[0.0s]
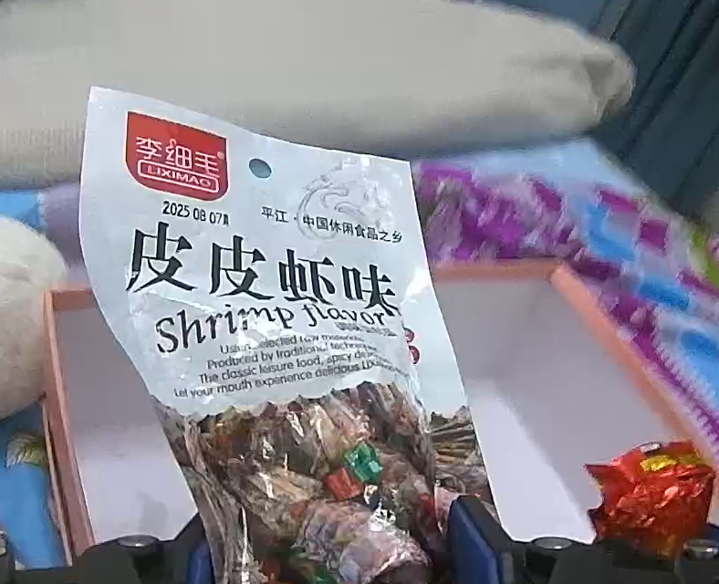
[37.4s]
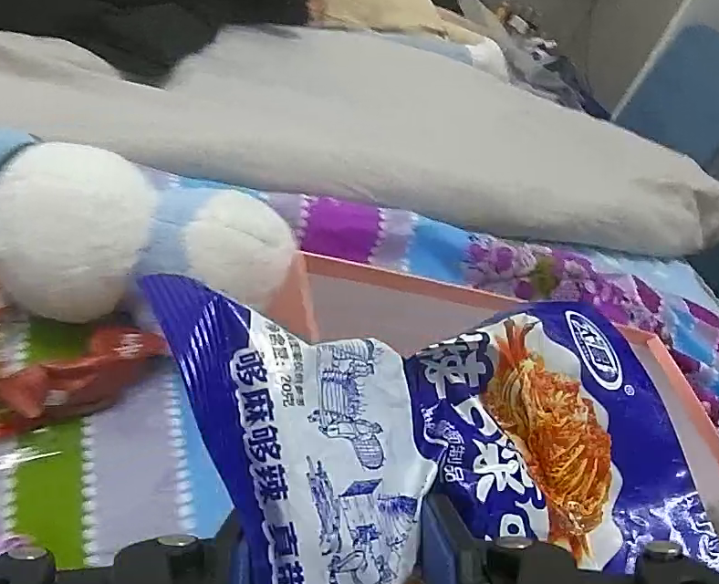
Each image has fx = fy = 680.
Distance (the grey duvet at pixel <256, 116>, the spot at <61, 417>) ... 39.5 cm
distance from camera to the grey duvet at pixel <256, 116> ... 68.9 cm
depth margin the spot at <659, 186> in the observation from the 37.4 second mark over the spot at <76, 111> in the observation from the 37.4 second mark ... 47.5 cm
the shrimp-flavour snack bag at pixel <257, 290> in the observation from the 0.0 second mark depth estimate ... 17.3 cm
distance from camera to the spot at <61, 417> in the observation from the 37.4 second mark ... 40.5 cm
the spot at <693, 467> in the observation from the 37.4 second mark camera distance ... 49.6 cm
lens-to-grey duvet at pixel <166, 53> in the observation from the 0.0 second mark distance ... 63.7 cm
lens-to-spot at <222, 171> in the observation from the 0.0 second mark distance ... 18.6 cm
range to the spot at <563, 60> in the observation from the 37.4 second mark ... 208.9 cm
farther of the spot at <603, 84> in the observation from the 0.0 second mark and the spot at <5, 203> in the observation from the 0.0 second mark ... the spot at <603, 84> in the observation from the 0.0 second mark
